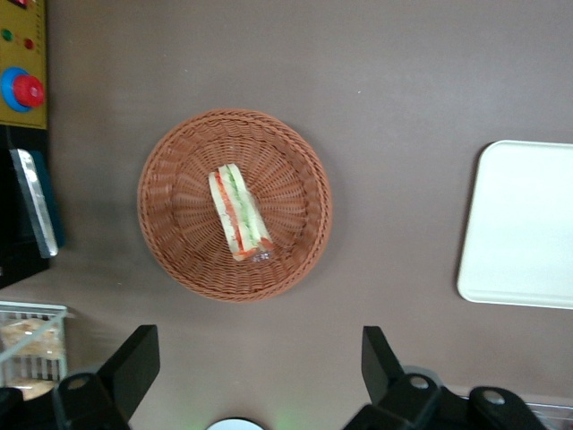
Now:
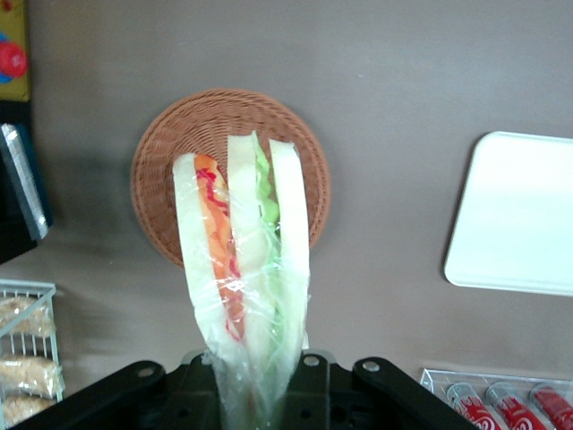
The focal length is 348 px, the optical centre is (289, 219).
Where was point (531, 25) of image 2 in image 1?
[527, 35]
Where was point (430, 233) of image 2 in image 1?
[439, 247]
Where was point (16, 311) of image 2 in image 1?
[28, 333]
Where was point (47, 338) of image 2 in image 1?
[57, 361]
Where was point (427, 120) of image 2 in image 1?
[428, 132]
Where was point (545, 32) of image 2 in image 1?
[542, 41]
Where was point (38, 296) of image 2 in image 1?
[48, 318]
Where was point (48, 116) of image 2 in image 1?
[63, 142]
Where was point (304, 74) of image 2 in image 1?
[304, 93]
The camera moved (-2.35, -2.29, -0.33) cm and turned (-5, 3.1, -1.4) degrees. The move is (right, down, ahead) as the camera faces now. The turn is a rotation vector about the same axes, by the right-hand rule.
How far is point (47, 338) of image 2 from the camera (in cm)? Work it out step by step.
Same point in image 1: (57, 361)
Lens distortion: small
Without the rotation = (57, 361) rotated by (5, -3.1, 1.4) degrees = (33, 325)
Shift in x = 33 − 47 = -14 px
Pixels from centre = 33 − 289 = -256 px
Depth = (focal length × move right − pixels from centre × move ahead) ÷ shift = (348 × (-2.35) − (-256) × (-0.33)) ÷ (-14) = (-817.8 − 84.48) ÷ (-14) = -902.28 ÷ (-14) = 64.4 cm
